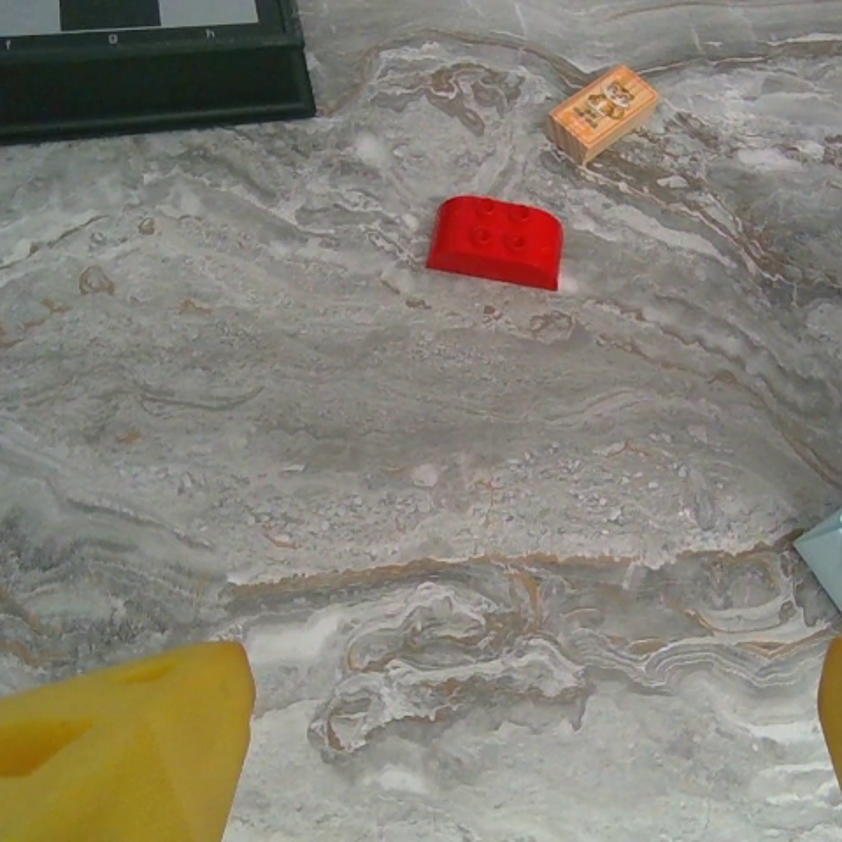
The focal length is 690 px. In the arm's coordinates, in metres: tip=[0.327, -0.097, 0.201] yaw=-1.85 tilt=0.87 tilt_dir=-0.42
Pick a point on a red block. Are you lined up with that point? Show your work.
Red block: pixel (486, 237)
Going straight down, the gripper lands at: (456, 705)
Error right in the picture ≈ 0.005 m
Error up in the picture ≈ 0.198 m
Picture right, in the arm's axes = (cos(yaw), sin(yaw)) = (cos(-1.85), sin(-1.85)) = (-0.276, -0.961)
Picture up, in the arm's axes = (-sin(yaw), cos(yaw)) = (0.961, -0.276)
Move = error right * picture right + error up * picture up = 0.005 * (-0.276, -0.961) + 0.198 * (0.961, -0.276) = (0.189, -0.059) m
New position = tip + move = (0.327, -0.097) + (0.189, -0.059) = (0.516, -0.156) m
Length of the move = sqrt(0.189^2 + (-0.059)^2) = 0.198 m
Lined up (within 0.02 m)? 0.198 >= 0.02, so no
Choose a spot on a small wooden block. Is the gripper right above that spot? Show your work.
Small wooden block: pixel (614, 104)
Going straight down, the gripper lands at: (456, 705)
Error right in the picture ≈ 0.070 m
Error up in the picture ≈ 0.295 m
Picture right, in the arm's axes = (cos(yaw), sin(yaw)) = (cos(-1.85), sin(-1.85)) = (-0.276, -0.961)
Picture up, in the arm's axes = (-sin(yaw), cos(yaw)) = (0.961, -0.276)
Move = error right * picture right + error up * picture up = 0.070 * (-0.276, -0.961) + 0.295 * (0.961, -0.276) = (0.264, -0.149) m
New position = tip + move = (0.327, -0.097) + (0.264, -0.149) = (0.591, -0.246) m
Length of the move = sqrt(0.264^2 + (-0.149)^2) = 0.303 m
Lined up (within 0.02 m)? 0.303 >= 0.02, so no
